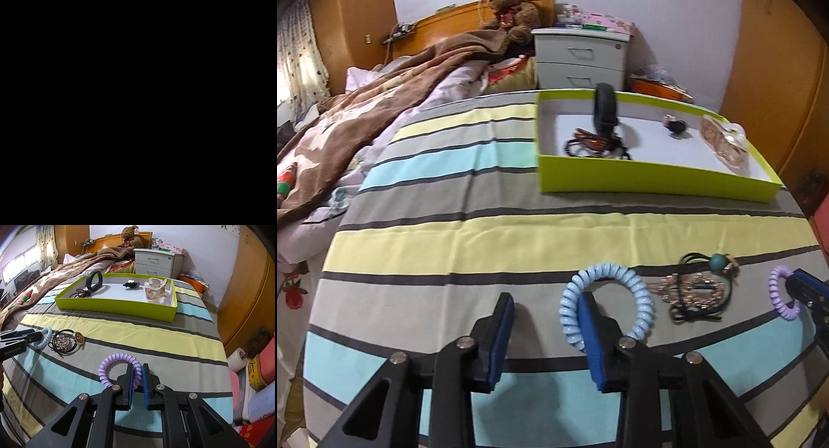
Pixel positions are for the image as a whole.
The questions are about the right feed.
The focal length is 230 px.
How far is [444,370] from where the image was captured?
0.184 ft

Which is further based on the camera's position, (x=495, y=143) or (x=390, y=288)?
(x=495, y=143)

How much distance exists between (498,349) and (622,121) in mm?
273

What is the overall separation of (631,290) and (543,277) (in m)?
0.054

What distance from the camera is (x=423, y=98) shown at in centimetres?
51.1

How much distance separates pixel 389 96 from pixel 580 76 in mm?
815

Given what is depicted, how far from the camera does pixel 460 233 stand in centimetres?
15.4

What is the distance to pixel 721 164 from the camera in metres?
0.217

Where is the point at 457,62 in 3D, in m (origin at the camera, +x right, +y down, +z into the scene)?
(-0.317, -0.565, 0.594)

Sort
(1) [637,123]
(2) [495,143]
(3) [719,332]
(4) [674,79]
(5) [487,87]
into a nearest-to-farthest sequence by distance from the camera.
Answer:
(3) [719,332] < (2) [495,143] < (1) [637,123] < (5) [487,87] < (4) [674,79]

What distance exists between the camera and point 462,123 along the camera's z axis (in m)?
0.262

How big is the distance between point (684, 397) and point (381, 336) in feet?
0.538

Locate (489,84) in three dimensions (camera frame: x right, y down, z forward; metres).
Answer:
(-0.227, -0.524, 0.715)

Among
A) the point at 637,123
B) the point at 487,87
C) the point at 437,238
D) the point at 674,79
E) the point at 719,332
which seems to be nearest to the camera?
the point at 719,332

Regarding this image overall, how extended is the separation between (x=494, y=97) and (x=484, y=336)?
348 mm

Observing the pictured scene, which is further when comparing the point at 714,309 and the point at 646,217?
the point at 646,217

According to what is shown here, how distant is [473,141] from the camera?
23.0cm

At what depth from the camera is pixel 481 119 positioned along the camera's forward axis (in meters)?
0.264

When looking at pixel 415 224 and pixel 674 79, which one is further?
pixel 674 79

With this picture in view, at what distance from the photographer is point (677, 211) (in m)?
0.168

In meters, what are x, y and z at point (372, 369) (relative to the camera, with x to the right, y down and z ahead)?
(-0.114, 0.090, 0.088)

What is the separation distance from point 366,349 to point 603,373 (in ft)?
0.480

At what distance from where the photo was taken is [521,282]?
0.433 feet
